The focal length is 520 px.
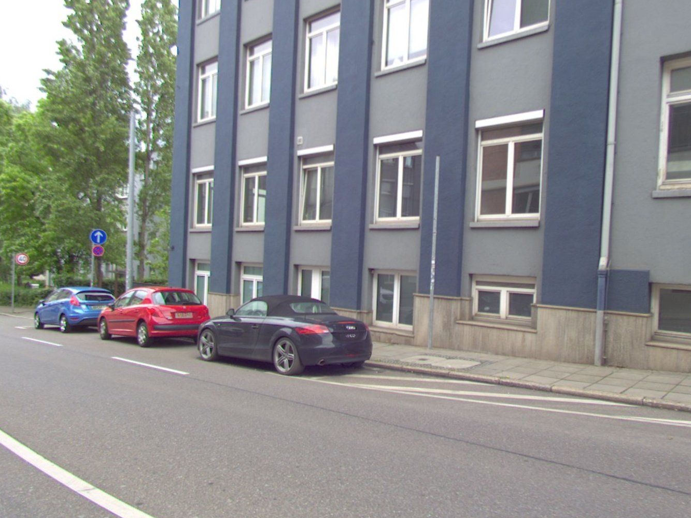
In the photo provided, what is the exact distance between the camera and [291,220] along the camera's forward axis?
15.4 meters

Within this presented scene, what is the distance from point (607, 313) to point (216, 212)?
42.6 ft

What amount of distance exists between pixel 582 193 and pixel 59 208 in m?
26.4

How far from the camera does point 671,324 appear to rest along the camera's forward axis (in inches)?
343

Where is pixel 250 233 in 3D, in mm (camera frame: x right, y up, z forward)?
(-3045, 795, 16847)

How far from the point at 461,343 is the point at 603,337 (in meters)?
2.98

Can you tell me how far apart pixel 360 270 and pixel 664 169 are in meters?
7.12

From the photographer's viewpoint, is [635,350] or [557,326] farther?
[557,326]

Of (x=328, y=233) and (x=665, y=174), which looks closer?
(x=665, y=174)

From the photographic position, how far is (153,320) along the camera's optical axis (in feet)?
41.7

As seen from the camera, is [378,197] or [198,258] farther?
[198,258]

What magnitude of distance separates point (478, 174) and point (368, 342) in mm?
4646

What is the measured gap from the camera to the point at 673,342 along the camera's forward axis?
8460 millimetres

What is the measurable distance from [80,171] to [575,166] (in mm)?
26383

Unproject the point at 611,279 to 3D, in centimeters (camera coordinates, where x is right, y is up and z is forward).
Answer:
(474, -36, 896)

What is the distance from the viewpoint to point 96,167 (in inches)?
1090

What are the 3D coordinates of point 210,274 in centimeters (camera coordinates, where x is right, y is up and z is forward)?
(-466, -51, 1820)

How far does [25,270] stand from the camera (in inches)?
1258

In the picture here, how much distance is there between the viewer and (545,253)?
10.0 metres

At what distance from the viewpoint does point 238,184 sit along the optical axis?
17.5 m

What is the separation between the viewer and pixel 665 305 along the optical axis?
8725mm

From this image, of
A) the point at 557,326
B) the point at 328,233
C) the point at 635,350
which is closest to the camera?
the point at 635,350

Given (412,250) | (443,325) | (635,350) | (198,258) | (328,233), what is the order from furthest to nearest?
1. (198,258)
2. (328,233)
3. (412,250)
4. (443,325)
5. (635,350)
